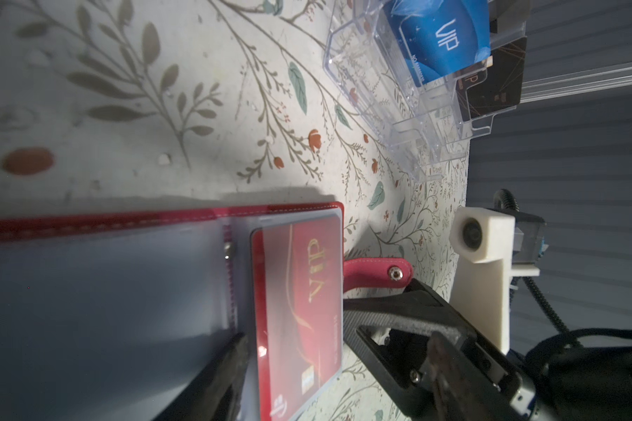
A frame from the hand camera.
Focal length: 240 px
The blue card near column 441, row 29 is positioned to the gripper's right.
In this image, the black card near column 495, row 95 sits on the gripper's right.
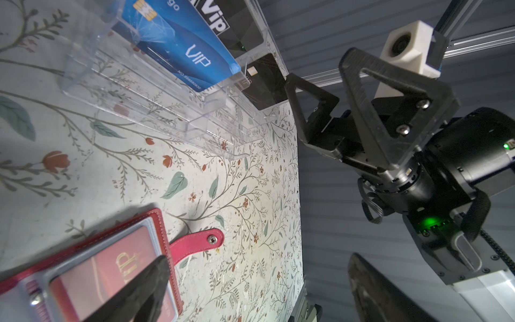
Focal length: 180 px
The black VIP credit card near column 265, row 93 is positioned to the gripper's right.
